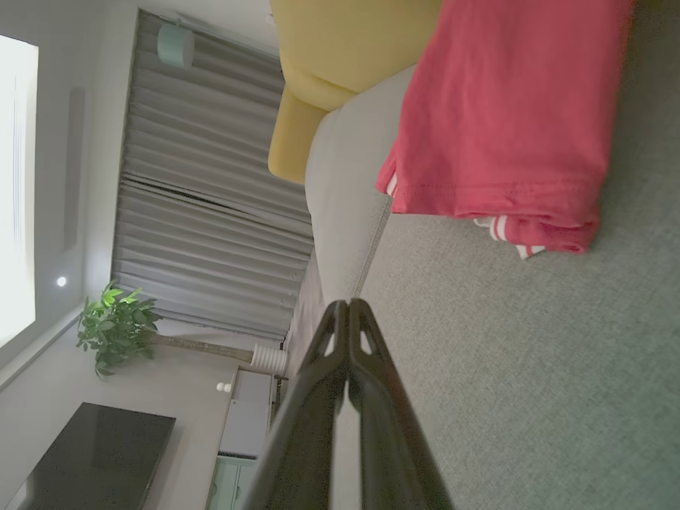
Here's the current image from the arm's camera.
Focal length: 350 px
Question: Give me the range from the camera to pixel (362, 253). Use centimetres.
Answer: It's roughly 62.8 centimetres from the lens.

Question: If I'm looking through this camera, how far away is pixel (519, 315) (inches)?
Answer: Its depth is about 6.6 inches.

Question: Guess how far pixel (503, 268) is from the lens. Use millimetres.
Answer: 189 millimetres or so.

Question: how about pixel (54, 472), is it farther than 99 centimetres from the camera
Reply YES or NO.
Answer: YES.

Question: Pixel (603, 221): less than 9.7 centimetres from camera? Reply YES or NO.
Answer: NO.

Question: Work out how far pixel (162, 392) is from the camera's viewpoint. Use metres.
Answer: The depth is 3.006 metres.

